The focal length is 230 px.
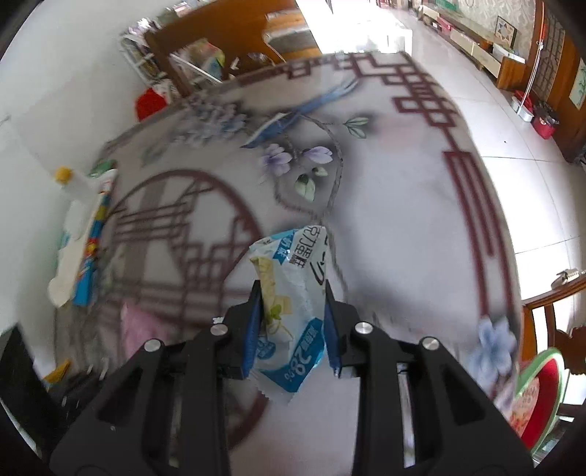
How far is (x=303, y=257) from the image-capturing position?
10.5cm

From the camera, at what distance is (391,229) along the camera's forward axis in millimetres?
187

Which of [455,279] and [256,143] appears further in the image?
[256,143]

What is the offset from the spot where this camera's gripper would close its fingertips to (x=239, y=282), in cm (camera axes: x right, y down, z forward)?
(-5.1, 1.4, 7.8)

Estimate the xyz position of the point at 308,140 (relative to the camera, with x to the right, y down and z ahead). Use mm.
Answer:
(20, -106, 253)

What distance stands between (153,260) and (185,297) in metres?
0.080

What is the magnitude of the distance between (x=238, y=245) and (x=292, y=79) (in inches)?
11.60

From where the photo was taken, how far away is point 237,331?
0.076 metres

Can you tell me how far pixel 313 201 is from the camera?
21.8 cm

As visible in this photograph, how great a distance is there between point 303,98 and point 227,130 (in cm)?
12.3

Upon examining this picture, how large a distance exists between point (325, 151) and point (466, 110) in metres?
1.618

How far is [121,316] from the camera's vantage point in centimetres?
23.4

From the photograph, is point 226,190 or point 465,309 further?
point 226,190

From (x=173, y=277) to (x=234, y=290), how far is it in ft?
0.281

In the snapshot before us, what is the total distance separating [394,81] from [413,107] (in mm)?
70

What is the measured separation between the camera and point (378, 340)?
6.8 cm

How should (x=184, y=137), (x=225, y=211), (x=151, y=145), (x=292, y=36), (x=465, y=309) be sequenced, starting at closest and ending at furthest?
(x=465, y=309), (x=225, y=211), (x=184, y=137), (x=151, y=145), (x=292, y=36)

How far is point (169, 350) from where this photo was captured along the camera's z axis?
0.216 feet

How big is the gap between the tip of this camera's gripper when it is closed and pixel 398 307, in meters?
0.095

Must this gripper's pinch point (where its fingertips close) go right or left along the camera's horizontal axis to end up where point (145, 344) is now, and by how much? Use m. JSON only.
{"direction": "left", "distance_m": 0.054}

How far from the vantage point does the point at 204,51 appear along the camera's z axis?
767 millimetres

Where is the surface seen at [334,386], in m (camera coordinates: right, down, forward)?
(0.035, 0.127, 0.148)

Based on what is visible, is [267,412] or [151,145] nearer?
[267,412]

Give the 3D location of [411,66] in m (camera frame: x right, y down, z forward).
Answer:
(0.204, -0.276, 0.266)

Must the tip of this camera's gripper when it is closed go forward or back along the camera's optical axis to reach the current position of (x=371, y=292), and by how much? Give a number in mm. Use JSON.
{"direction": "forward", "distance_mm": 42}

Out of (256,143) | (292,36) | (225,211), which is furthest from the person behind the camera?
(292,36)

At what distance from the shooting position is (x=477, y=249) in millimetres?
153
